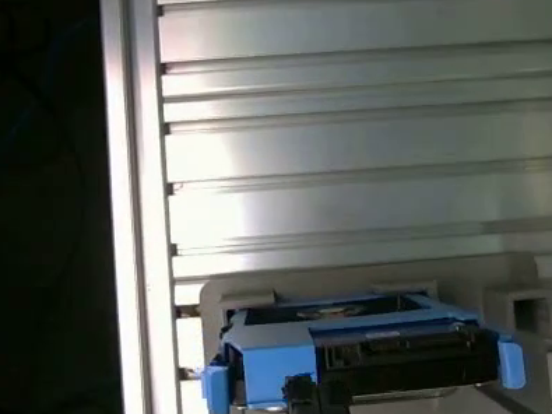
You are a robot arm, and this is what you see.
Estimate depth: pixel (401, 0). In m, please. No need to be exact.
0.37 m.

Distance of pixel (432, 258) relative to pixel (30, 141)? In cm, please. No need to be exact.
105 cm.

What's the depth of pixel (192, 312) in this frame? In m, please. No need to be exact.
0.36 m.

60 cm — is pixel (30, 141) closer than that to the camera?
No.

